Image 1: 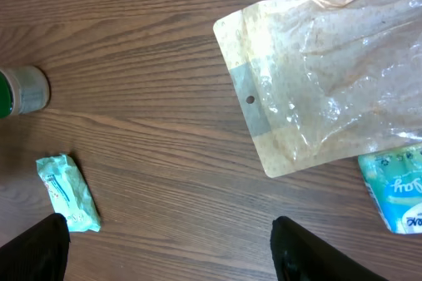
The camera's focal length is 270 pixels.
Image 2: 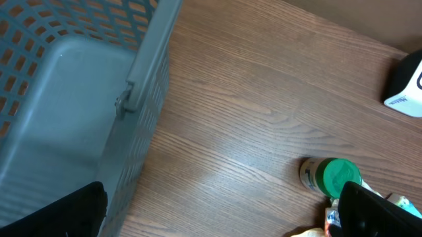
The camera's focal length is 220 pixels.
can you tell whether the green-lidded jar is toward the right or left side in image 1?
left

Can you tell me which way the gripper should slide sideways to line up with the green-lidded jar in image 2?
right

